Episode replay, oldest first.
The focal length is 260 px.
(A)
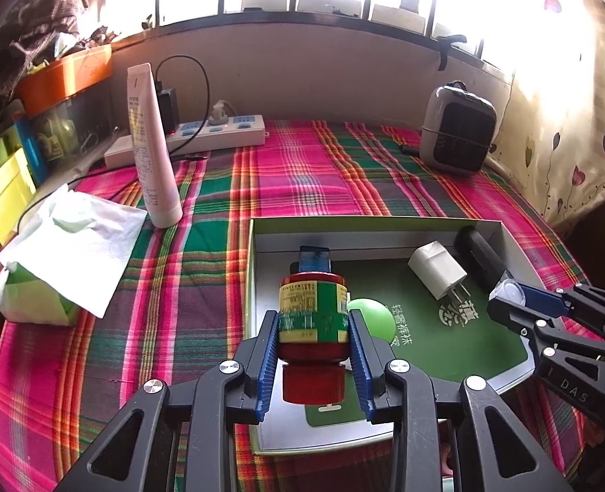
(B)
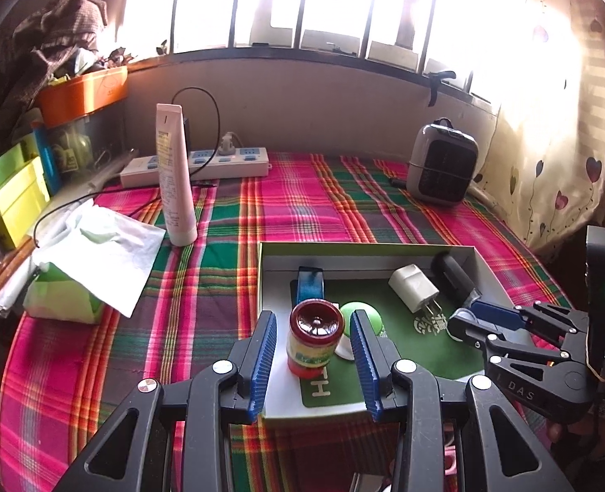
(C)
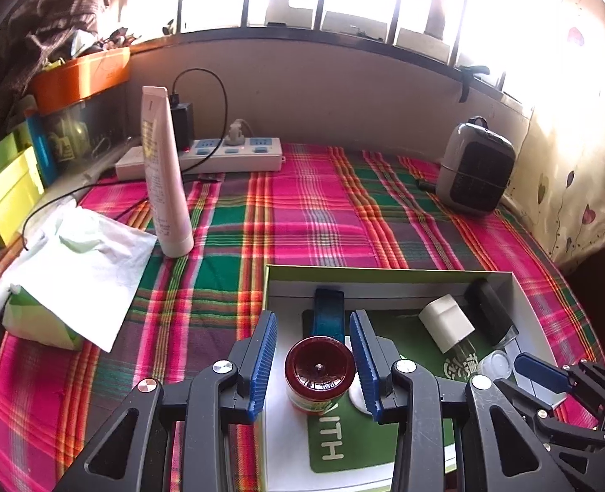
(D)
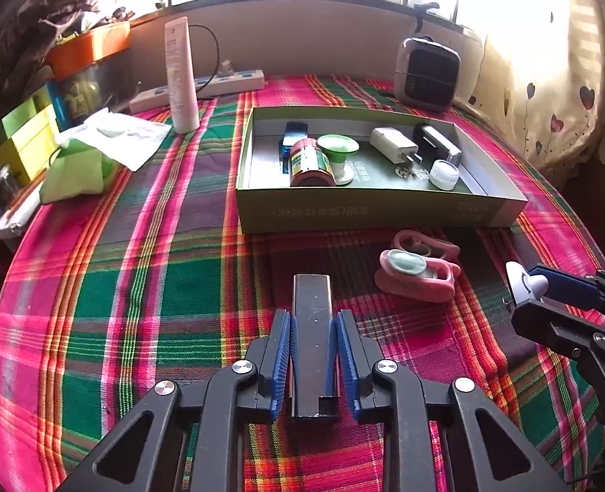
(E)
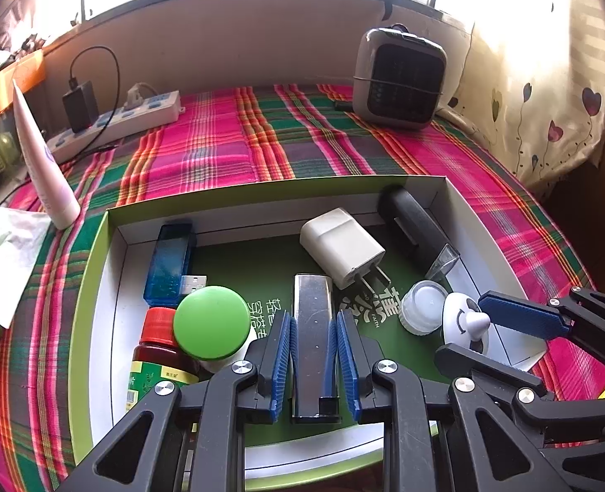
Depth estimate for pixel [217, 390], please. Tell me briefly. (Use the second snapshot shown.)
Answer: 6.6 centimeters, roughly.
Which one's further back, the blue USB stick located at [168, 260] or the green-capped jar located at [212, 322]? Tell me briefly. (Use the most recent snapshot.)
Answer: The blue USB stick is the farther one.
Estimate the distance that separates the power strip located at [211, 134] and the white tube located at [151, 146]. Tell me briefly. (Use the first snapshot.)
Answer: Around 18.0 centimeters.
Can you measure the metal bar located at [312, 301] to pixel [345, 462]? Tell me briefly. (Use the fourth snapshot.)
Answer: I get 8.2 centimeters.
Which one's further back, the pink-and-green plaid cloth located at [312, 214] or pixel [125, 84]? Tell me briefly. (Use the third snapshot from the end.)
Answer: That's pixel [125, 84].
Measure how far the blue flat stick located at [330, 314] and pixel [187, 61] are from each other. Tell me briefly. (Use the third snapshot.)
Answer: Just about 51.8 centimeters.
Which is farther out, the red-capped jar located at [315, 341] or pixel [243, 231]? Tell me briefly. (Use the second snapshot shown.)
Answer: pixel [243, 231]
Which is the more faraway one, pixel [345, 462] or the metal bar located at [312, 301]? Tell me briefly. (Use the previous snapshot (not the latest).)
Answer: The metal bar located at [312, 301], by depth.
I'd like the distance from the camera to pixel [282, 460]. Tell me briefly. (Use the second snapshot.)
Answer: About 11.9 centimeters from the camera.
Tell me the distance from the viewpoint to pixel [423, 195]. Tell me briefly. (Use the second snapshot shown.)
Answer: I'd estimate 39.1 centimeters.
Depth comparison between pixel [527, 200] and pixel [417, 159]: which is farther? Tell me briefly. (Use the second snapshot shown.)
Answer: I'd go with pixel [527, 200].
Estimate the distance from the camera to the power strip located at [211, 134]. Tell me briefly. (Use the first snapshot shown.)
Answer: Roughly 32.1 centimeters.
